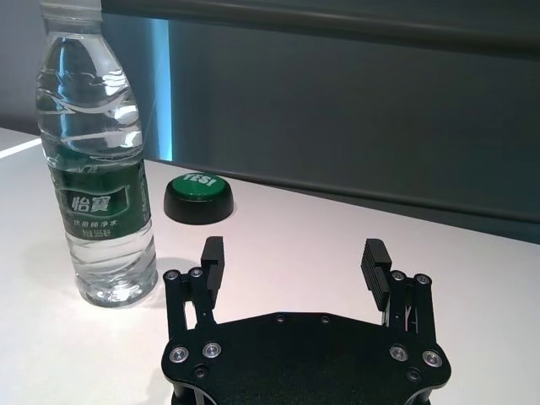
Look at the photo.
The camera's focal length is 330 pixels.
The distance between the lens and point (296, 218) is 419 millimetres.
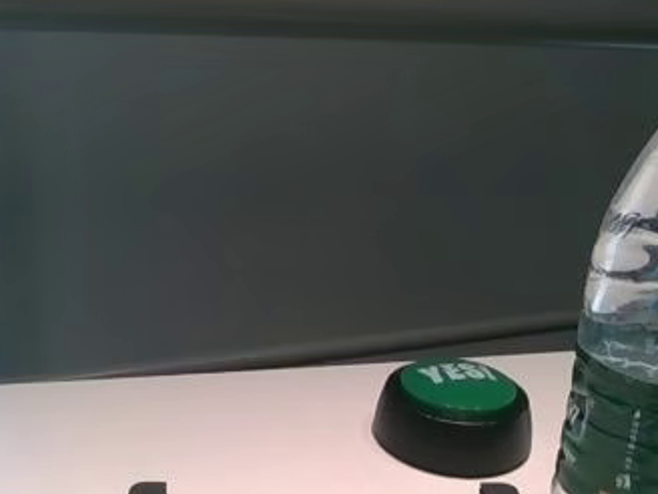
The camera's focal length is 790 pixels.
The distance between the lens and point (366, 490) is 385 millimetres.
